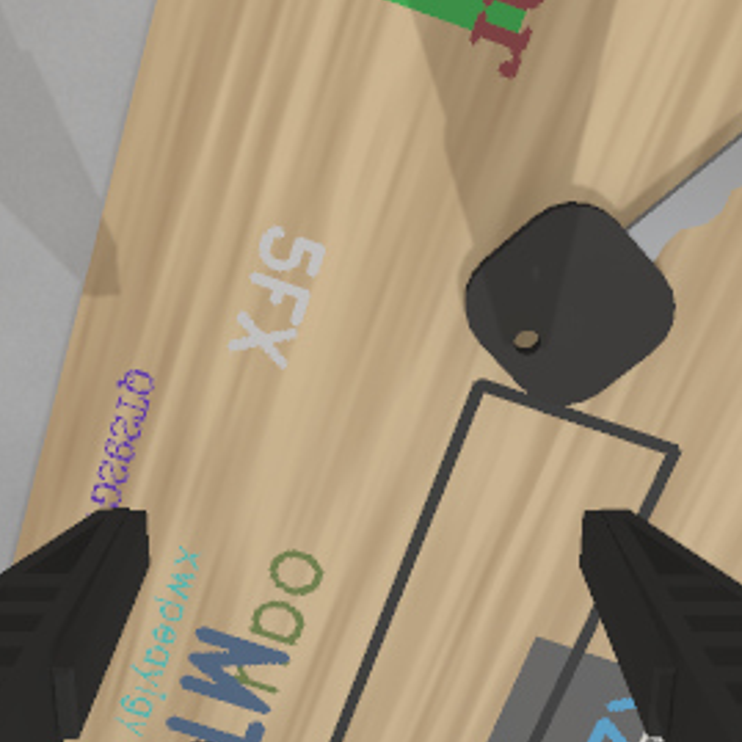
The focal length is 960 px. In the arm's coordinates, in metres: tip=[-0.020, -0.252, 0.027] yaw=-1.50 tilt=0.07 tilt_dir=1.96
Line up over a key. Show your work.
Key: at (605, 274)
Spot straight below the gripper: (378, 433)
Offset right in the picture ≈ 0.034 m
Offset up in the picture ≈ 0.029 m
Picture right, in the arm's axes = (cos(yaw), sin(yaw)) = (cos(-1.50), sin(-1.50)) = (0.071, -0.997)
Picture up, in the arm's axes = (-sin(yaw), cos(yaw)) = (0.997, 0.071)
Move = offset right × picture right + offset up × picture up = 0.034 × (0.071, -0.997) + 0.029 × (0.997, 0.071) = (0.031, -0.032) m
New position = tip + move = (-0.020, -0.252) + (0.031, -0.032) = (0.011, -0.284) m
Length of the move = √(0.031² + (-0.032)²) = 0.045 m
Lined up to begin with (within 0.02 m)? 0.045 ≥ 0.02, so no
